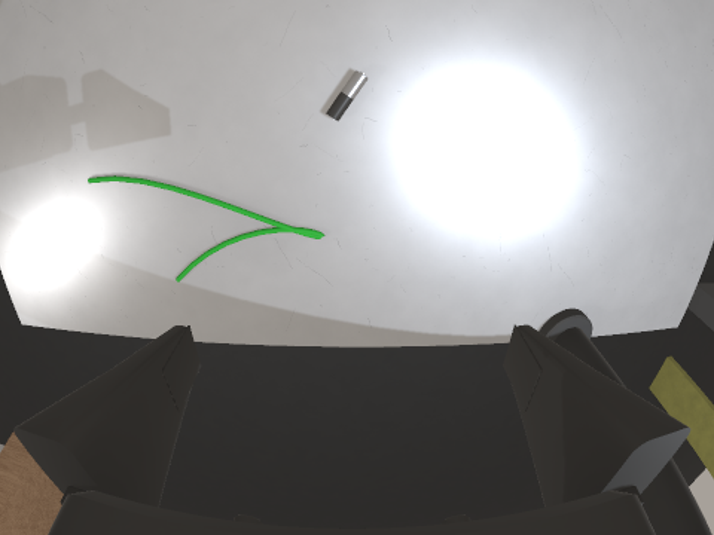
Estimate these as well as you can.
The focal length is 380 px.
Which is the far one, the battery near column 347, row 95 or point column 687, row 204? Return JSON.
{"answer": "point column 687, row 204"}

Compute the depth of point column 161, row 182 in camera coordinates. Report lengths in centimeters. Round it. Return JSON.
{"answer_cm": 35}

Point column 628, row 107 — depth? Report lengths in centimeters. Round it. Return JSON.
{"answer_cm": 34}

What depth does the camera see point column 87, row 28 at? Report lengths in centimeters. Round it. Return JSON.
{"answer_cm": 27}

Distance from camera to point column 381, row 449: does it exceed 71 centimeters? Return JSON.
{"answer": true}

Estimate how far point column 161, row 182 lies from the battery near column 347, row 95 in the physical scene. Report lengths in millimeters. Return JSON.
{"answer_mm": 212}

